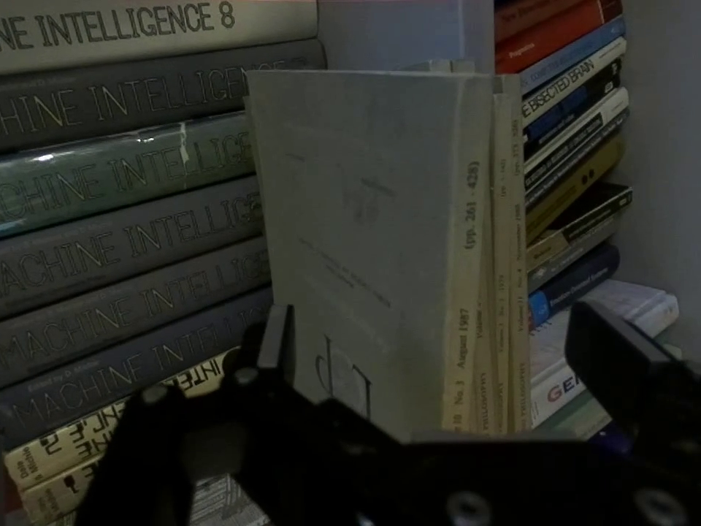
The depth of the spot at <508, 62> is 492 mm.
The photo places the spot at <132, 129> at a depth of 315 mm.
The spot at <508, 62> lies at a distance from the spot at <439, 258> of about 399 mm.
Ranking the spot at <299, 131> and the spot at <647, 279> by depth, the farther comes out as the spot at <647, 279>.
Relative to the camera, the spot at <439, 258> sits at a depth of 157 mm.
